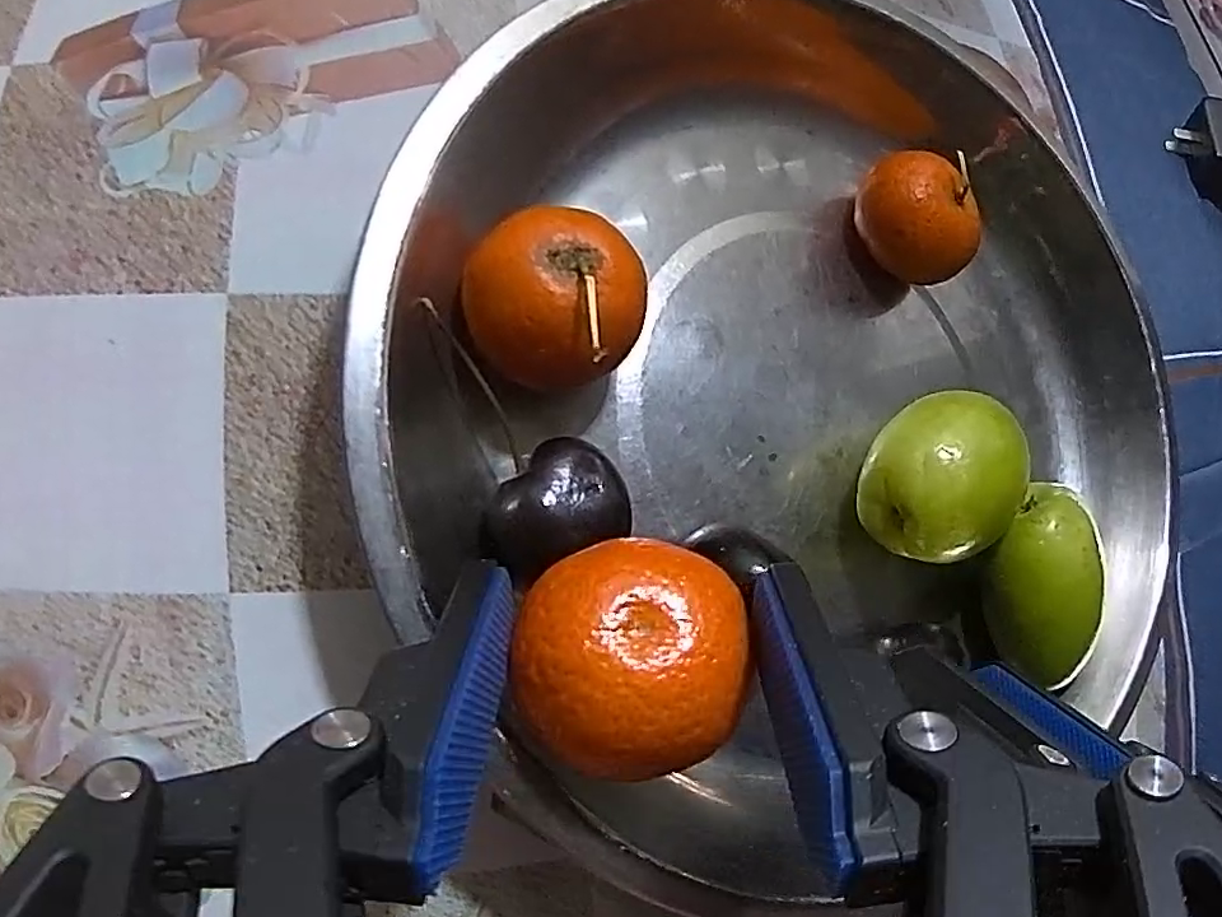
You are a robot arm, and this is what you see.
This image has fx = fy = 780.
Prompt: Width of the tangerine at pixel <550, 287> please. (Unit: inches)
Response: Approximately 1.4 in.

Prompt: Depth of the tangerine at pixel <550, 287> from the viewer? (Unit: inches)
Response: Close to 5.6 in.

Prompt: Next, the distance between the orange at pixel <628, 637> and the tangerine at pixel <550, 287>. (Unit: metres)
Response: It's about 0.065 m.

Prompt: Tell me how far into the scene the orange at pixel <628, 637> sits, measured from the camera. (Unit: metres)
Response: Roughly 0.108 m.

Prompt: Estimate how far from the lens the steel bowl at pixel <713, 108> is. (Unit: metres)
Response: Somewhere near 0.200 m.

